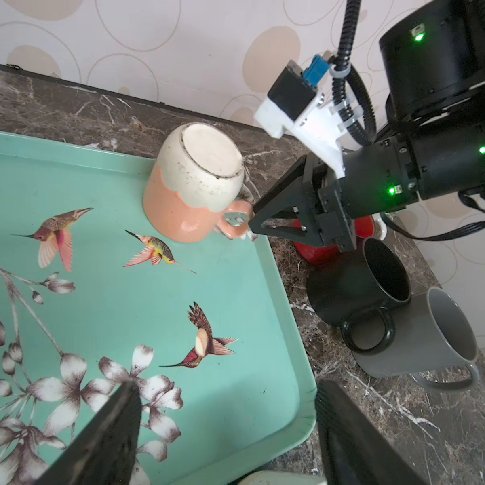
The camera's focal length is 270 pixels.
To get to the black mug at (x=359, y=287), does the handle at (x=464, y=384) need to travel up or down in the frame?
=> up
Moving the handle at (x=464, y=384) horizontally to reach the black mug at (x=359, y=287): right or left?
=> left
